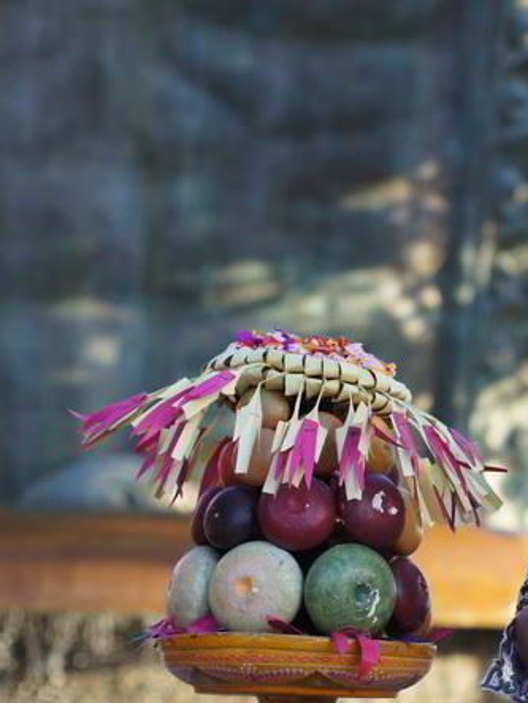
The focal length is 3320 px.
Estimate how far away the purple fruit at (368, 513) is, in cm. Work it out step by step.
Endpoints: (373, 473), (374, 549)
Real size ≈ 13.0 cm
Size in the image = √((374 − 373)² + (549 − 473)²) = 76 px
Depth = focal length × real size ÷ size in the image = 3320 × 13.0 ÷ 76 = 567.9 cm
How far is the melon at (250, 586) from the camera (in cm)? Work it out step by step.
Endpoints: (209, 585), (303, 585)
Real size ≈ 15.3 cm
Size in the image = 303 − 209 = 94 px
Depth = focal length × real size ÷ size in the image = 3320 × 15.3 ÷ 94 = 540.4 cm
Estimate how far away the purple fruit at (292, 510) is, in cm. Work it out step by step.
Endpoints: (256, 514), (337, 514)
Real size ≈ 13.5 cm
Size in the image = 337 − 256 = 81 px
Depth = focal length × real size ÷ size in the image = 3320 × 13.5 ÷ 81 = 553.3 cm
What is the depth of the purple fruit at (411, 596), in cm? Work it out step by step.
Endpoints: (408, 558), (405, 637)
Real size ≈ 13.6 cm
Size in the image = √((408 − 405)² + (637 − 558)²) = 79 px
Depth = focal length × real size ÷ size in the image = 3320 × 13.6 ÷ 79 = 571.5 cm
